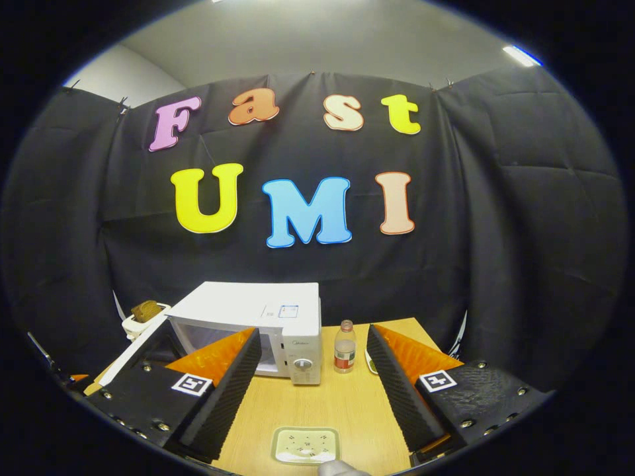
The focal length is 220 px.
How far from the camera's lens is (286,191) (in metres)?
0.816

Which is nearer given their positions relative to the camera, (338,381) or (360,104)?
(338,381)

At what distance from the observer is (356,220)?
2.818ft

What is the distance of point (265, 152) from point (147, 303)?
0.795m

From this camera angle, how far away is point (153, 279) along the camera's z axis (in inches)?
29.82

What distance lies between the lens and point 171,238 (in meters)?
0.769

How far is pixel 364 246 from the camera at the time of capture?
0.871 m

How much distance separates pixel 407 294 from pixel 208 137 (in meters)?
1.205

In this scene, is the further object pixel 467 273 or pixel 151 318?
pixel 467 273

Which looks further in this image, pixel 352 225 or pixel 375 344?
pixel 352 225

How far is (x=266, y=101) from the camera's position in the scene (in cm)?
74.8

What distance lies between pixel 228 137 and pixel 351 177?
56.1cm

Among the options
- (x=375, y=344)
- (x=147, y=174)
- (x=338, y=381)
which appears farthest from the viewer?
(x=147, y=174)

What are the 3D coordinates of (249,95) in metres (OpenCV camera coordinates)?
(-0.305, -0.751, 0.734)

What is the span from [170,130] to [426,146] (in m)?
1.232

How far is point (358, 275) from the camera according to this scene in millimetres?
876

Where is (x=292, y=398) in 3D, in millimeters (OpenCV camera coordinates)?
(-61, 479, 401)

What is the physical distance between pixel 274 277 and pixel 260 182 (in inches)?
17.40

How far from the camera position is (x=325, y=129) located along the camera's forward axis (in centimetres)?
80.4

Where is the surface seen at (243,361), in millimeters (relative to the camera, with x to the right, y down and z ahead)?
(-42, 81, 98)

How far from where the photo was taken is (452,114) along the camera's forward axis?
73.6 centimetres

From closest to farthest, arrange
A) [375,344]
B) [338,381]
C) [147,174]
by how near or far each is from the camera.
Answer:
[375,344] → [338,381] → [147,174]

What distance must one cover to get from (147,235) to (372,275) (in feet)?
3.399
